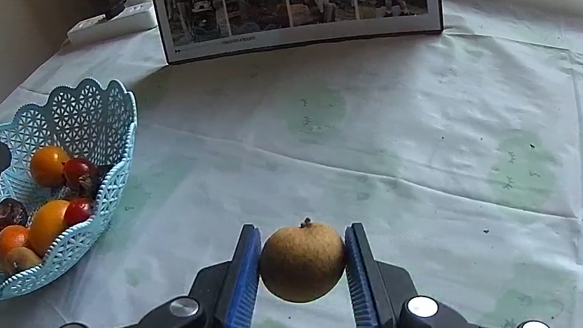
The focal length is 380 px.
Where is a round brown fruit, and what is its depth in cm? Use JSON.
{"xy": [303, 263], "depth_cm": 10.7}
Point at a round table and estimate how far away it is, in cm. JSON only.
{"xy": [552, 133], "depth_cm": 22.2}
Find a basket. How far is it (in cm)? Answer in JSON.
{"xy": [85, 115], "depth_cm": 30.2}
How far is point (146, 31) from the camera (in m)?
0.505
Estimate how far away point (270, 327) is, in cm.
17.1
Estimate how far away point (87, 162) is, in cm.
26.4
